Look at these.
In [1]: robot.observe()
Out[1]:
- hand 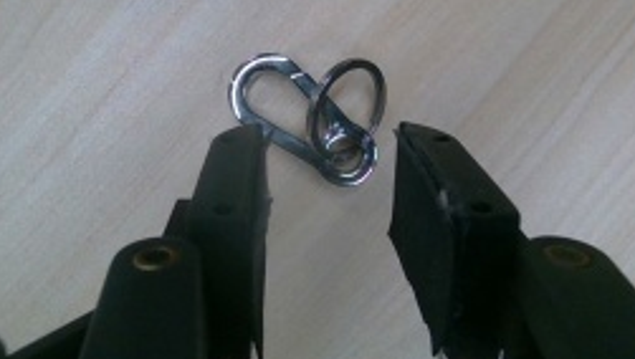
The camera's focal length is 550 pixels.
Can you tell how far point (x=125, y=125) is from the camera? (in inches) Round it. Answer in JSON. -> {"value_in": 6}
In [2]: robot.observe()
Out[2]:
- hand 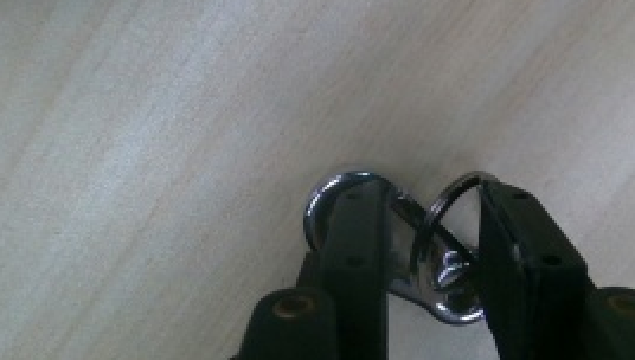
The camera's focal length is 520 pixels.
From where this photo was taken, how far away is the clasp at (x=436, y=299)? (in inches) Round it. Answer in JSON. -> {"value_in": 4}
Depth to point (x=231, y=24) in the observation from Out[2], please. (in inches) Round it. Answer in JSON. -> {"value_in": 4}
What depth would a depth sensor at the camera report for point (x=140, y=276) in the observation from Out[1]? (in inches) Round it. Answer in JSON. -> {"value_in": 3}
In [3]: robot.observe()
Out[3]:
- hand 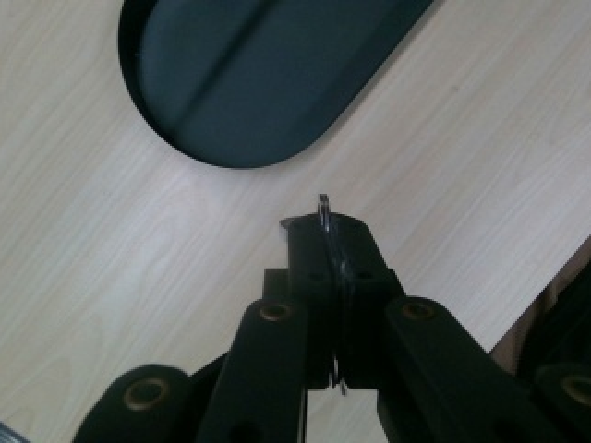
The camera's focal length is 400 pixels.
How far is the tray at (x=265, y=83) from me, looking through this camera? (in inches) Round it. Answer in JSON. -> {"value_in": 11}
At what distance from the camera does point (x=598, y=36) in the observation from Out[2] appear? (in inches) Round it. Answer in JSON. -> {"value_in": 5}
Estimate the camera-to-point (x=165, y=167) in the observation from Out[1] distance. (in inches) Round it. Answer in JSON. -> {"value_in": 6}
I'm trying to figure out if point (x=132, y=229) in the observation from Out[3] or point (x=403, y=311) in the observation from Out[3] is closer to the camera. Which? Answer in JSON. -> {"value": "point (x=403, y=311) in the observation from Out[3]"}
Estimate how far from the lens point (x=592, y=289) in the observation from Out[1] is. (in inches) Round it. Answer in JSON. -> {"value_in": 3}
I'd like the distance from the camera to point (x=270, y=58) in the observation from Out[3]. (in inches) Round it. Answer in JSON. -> {"value_in": 11}
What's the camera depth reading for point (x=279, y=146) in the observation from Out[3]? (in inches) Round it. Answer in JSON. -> {"value_in": 11}
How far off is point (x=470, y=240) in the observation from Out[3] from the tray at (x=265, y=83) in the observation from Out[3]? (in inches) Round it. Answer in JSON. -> {"value_in": 7}
